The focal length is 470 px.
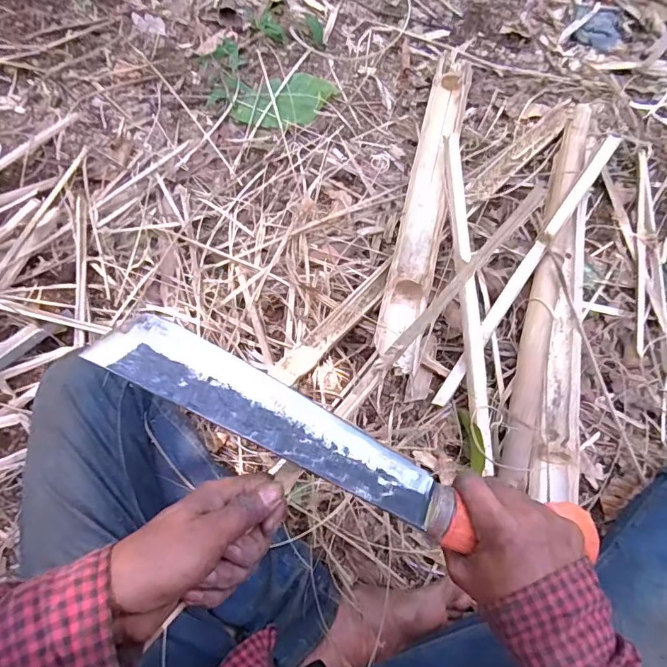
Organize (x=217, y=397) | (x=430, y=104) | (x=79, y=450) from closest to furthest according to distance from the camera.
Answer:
(x=217, y=397)
(x=79, y=450)
(x=430, y=104)

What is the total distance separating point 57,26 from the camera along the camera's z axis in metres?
0.865

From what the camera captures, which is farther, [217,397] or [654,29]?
[654,29]

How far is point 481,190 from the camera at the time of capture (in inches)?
27.88

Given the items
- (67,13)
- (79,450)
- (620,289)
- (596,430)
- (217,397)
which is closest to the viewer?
(217,397)

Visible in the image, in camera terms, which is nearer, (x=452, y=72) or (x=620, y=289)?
(x=620, y=289)

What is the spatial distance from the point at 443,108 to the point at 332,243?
298mm

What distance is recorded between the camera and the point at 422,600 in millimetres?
479

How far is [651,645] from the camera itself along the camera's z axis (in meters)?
0.416

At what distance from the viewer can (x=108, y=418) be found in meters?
0.458

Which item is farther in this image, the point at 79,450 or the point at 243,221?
the point at 243,221

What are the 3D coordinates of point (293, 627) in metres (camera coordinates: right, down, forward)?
(-0.039, 0.285, 0.456)

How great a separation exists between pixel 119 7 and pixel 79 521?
0.927 meters

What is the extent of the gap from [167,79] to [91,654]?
84.8 cm

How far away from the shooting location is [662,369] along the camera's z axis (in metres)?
0.658

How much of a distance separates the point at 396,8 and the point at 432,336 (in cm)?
69.3

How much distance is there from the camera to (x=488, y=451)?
578 millimetres

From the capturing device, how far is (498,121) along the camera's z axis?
0.792 metres

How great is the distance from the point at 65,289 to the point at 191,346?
45.3 cm

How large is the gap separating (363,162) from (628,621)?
2.176 feet

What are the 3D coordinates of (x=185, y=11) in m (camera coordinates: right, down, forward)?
(-0.278, -0.606, 0.885)

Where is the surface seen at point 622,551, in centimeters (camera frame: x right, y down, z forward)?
(29.8, 22.5, 48.6)

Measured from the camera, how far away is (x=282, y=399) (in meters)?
0.317
